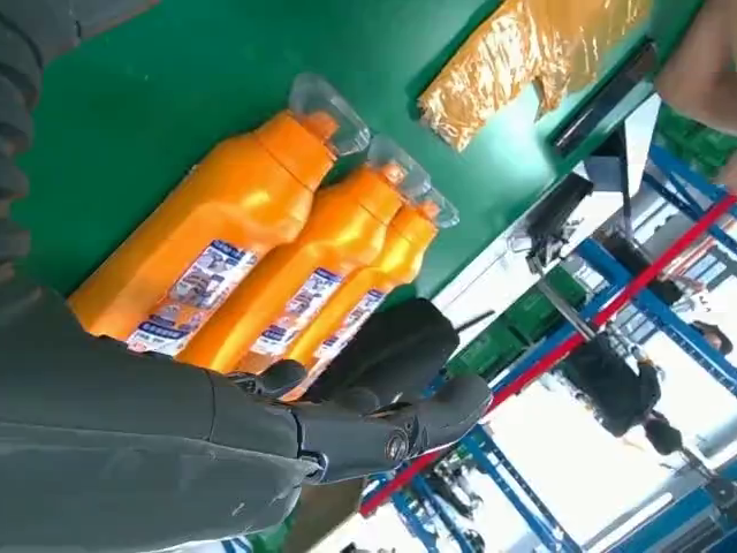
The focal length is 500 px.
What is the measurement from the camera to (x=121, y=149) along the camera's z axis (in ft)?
0.919

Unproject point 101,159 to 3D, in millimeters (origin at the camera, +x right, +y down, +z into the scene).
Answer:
(-150, -66, 278)

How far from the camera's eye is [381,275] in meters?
0.488

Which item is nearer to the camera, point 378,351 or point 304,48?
point 304,48

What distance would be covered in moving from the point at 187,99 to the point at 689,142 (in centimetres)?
280.1

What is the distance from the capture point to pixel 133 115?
10.63 inches

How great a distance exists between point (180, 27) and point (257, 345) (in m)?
0.254

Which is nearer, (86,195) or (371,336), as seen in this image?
(86,195)

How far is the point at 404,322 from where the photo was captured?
72.4cm

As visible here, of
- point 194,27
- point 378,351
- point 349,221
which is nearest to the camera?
point 194,27

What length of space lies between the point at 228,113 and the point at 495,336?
2481 mm

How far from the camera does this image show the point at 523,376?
8.447ft

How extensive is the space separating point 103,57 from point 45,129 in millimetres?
47

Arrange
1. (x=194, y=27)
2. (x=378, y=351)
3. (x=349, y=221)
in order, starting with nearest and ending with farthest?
(x=194, y=27) → (x=349, y=221) → (x=378, y=351)

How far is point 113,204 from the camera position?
0.998 feet

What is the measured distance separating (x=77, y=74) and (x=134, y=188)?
81 millimetres

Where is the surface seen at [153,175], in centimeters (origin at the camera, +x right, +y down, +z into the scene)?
(-13.3, -6.3, 30.7)

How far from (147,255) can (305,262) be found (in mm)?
128

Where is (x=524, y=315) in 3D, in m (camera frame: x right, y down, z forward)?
(0.809, 0.200, 2.587)

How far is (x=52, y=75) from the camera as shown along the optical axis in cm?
23.0

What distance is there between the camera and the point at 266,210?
30.4cm

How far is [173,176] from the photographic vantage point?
317 mm
